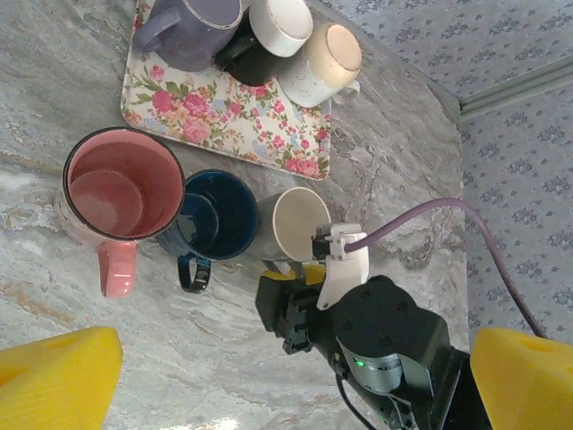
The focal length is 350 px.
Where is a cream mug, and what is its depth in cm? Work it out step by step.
Position in the image: (327, 58)
Opposite edges: (289, 98), (353, 35)
Size in the image = sqrt((353 - 289)^2 + (98 - 35)^2) = 90 px
Physical size: about 12.1 cm
Distance = focal length * physical size / size in the image = 350 * 12.1 / 90 = 47.1 cm
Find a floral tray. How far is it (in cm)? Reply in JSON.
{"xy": [224, 116], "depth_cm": 45.3}
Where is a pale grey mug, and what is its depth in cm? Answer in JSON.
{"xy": [300, 223], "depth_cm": 41.3}
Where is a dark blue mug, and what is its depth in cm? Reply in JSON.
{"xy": [215, 215], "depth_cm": 41.9}
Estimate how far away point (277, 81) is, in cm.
51.2
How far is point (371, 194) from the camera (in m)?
0.612
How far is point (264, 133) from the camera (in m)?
0.487
